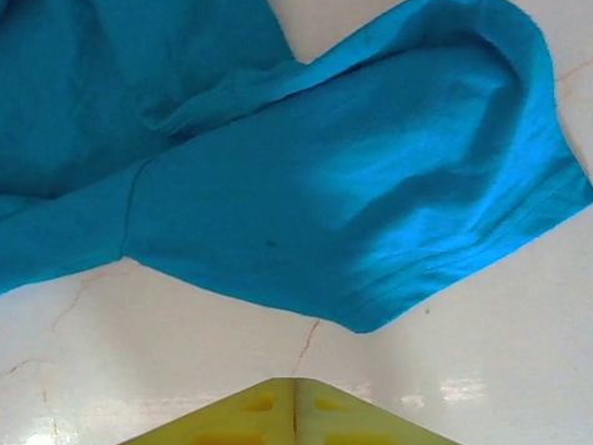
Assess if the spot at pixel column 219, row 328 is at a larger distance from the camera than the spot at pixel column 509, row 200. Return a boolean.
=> true
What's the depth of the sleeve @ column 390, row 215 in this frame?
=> around 189 mm
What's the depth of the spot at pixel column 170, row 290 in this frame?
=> around 217 mm
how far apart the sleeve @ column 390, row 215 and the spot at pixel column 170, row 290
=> around 102 mm
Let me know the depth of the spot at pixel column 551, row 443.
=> around 212 mm
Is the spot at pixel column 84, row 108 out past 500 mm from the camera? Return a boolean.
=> false
